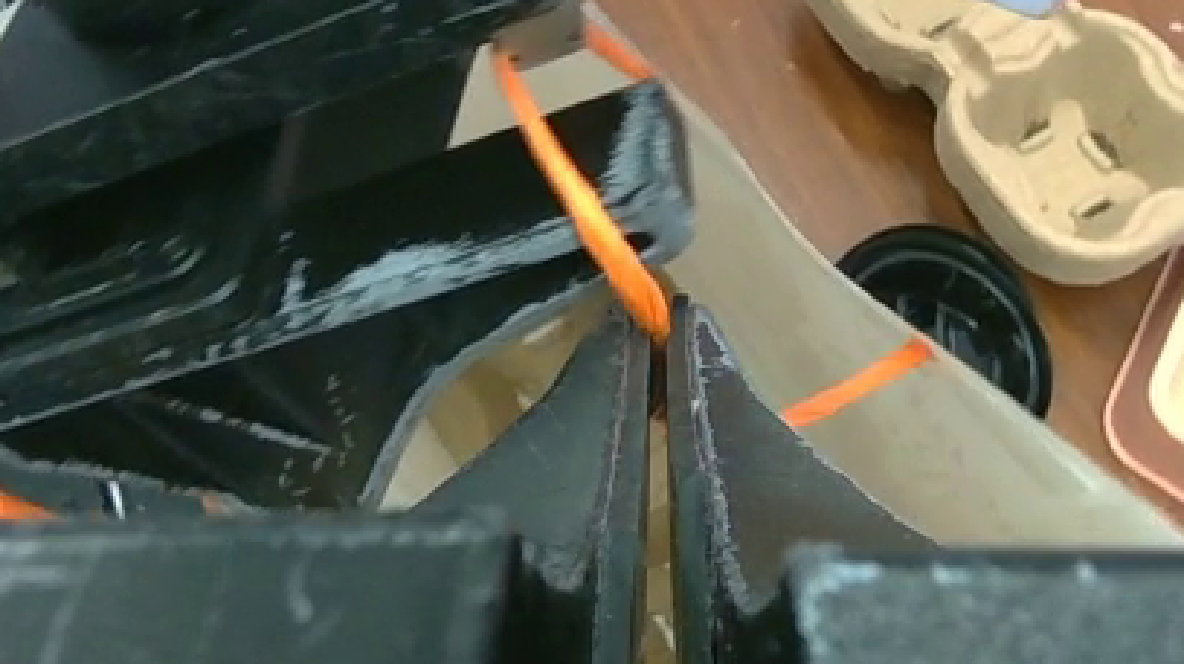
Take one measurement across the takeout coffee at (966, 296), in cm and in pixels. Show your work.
Actual size ≈ 7.7 cm
Opposite edges: (881, 233), (1049, 357)
Size in the image = √((1049 - 881)² + (357 - 233)²) = 209 px
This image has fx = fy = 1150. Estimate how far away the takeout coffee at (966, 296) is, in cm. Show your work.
Depth = focal length · actual size / size in the image = 1150 · 7.7 / 209 = 42.4 cm
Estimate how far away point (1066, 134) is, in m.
0.503
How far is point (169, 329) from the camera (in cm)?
13.7
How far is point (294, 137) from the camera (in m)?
0.145
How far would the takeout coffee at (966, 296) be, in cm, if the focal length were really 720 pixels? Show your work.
Depth = focal length · actual size / size in the image = 720 · 7.7 / 209 = 26.5 cm
